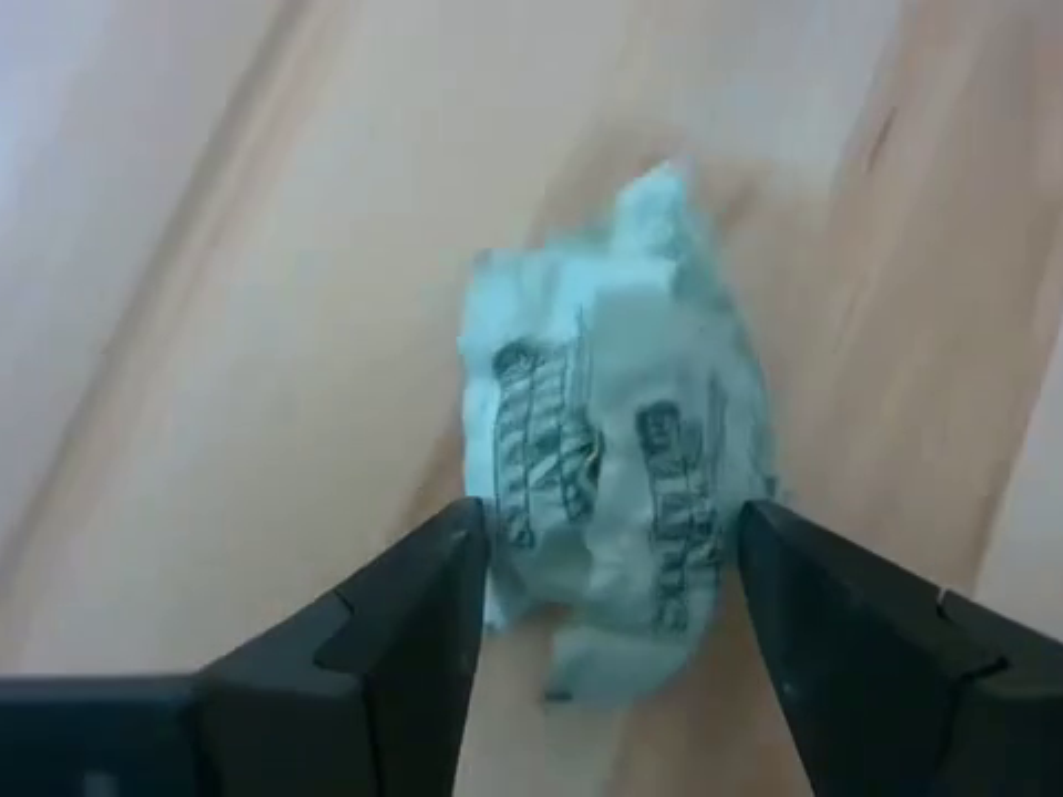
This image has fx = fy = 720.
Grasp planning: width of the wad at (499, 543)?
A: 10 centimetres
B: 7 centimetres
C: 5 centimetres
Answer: C: 5 centimetres
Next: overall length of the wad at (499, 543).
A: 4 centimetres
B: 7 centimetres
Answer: B: 7 centimetres
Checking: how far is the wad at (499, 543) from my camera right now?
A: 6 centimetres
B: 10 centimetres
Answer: B: 10 centimetres
